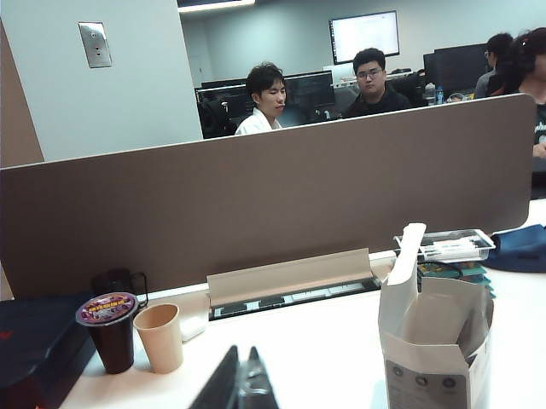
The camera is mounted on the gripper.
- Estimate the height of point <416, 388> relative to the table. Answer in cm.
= 12.8
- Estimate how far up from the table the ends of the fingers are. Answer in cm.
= 36.1
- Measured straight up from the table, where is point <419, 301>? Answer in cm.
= 15.4
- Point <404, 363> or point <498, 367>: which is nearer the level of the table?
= point <498, 367>
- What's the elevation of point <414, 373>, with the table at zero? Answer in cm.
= 14.6
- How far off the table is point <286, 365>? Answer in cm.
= 0.0
